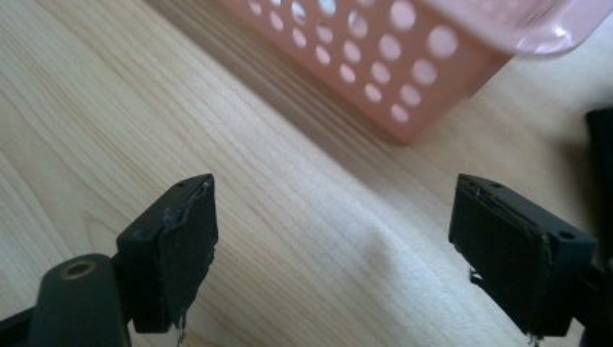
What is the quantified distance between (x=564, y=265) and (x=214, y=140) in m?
0.142

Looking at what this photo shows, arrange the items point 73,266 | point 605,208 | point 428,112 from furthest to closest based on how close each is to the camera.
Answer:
point 605,208, point 428,112, point 73,266

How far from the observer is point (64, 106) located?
0.164 m

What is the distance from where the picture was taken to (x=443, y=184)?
0.503 feet

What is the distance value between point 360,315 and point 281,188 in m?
0.067

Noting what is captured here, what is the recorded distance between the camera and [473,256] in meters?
0.086

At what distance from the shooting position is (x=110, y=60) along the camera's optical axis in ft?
0.567

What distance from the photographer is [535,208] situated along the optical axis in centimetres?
7.2

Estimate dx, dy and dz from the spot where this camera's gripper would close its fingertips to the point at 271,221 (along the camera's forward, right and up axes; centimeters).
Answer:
(3.4, -2.5, -1.6)

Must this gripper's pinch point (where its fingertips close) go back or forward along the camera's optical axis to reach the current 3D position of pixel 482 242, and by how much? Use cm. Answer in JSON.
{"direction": "back", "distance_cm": 3.1}

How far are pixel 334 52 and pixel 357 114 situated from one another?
0.121ft

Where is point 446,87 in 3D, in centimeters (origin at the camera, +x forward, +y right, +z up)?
(10.6, 4.8, 2.9)

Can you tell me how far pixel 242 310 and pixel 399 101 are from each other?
11.2cm

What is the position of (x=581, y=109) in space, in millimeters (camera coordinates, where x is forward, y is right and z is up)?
(169, 149, 35)

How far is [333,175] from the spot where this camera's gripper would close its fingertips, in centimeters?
4.2

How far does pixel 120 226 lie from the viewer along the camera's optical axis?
14.5 cm

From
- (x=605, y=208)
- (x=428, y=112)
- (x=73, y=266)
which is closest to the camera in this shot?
(x=73, y=266)

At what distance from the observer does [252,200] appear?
0.149 m

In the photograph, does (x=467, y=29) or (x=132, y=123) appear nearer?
(x=467, y=29)

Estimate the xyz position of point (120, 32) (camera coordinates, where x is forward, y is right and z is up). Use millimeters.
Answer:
(179, -106, 81)

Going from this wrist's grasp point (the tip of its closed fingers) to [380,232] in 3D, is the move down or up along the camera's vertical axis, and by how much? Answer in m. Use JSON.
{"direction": "down", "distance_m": 0.021}

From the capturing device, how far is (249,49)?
176mm

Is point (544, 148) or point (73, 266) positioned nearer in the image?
point (73, 266)

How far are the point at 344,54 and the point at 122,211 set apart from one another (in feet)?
0.410

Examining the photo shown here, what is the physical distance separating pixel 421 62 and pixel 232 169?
9.6 centimetres

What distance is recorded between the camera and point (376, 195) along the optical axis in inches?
5.94

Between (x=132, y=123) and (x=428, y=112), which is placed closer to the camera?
(x=428, y=112)
